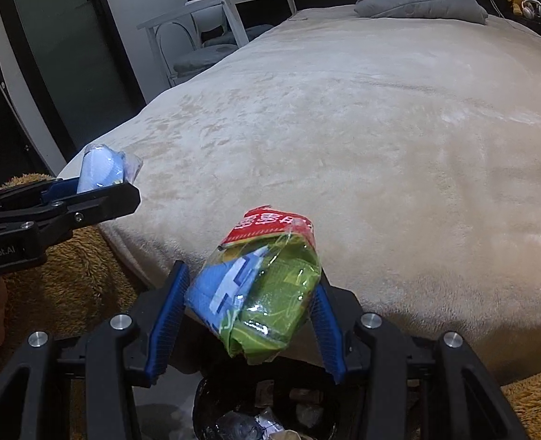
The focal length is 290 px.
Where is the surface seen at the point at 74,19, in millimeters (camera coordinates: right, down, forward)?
(-1079, -1113, 1037)

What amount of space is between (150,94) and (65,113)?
673mm

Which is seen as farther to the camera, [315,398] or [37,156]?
[37,156]

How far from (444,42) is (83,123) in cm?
170.3

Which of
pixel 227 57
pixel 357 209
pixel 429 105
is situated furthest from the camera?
pixel 227 57

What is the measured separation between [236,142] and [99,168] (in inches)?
7.52

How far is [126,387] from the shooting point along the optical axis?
2.11 inches

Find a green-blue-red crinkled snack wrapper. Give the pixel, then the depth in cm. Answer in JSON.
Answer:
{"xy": [261, 289], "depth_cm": 9.1}

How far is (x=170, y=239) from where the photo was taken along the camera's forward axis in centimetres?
26.0

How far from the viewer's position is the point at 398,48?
52.1 centimetres

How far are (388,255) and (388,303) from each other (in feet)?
0.115

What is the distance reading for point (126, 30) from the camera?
1.382 meters

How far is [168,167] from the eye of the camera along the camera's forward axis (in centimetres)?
33.1

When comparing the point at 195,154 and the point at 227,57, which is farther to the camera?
the point at 227,57

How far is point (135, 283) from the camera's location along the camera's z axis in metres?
0.339

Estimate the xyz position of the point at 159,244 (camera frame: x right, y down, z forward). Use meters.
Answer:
(-0.106, 0.025, 0.264)

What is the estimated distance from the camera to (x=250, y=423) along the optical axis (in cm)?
45.6

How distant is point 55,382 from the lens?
0.168ft
